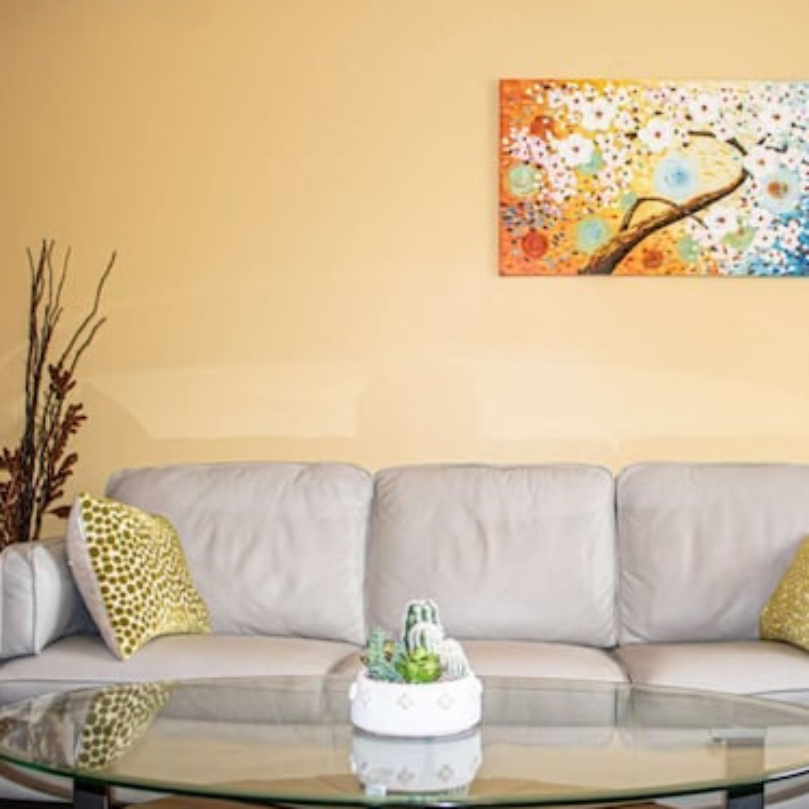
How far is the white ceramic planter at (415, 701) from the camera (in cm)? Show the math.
Edge pixels: (349, 707), (482, 704)
True size ≈ 21.5 cm
Size in pixels = √((482 - 349)² + (707 - 704)²) = 133 px
Focal length ≈ 1230 px
Distance = focal length × true size / size in pixels = 1230 × 21.5 / 133 = 198.8 cm
